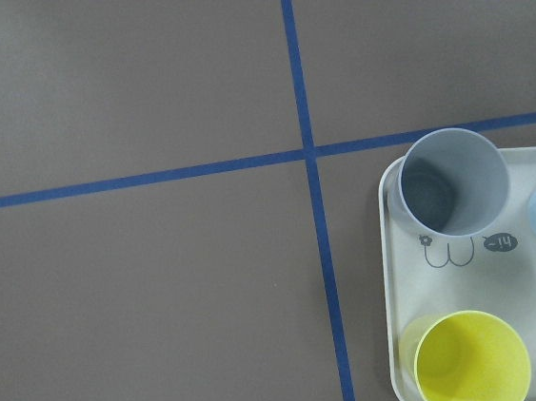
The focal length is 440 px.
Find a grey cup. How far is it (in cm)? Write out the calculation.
Pixel: (453, 181)
Edges: (455, 128), (455, 236)
Apparent size = 236 − 128 = 108 px
Physical size ≈ 8.5 cm
Depth = focal length × physical size / apparent size = 440 × 8.5 / 108 = 34.6 cm
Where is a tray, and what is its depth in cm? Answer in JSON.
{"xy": [404, 286], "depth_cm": 38.8}
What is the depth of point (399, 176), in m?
0.333
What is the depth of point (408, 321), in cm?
38.4
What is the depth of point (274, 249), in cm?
40.2
